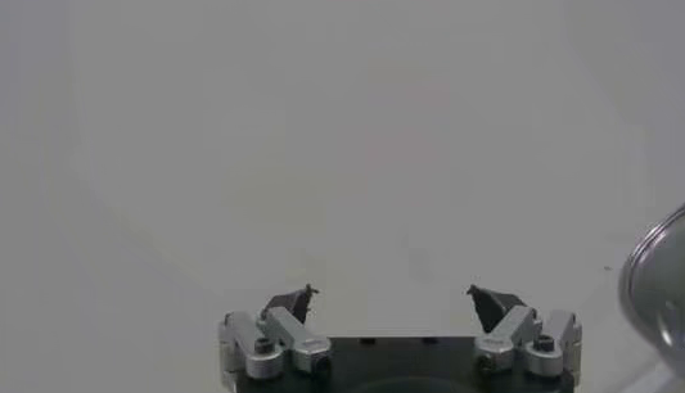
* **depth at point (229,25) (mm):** 477
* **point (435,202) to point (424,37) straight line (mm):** 194
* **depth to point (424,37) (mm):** 497
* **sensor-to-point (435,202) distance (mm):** 490
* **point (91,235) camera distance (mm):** 460
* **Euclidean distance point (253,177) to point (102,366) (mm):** 255
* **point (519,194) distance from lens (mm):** 501
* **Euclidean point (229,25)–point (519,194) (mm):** 388
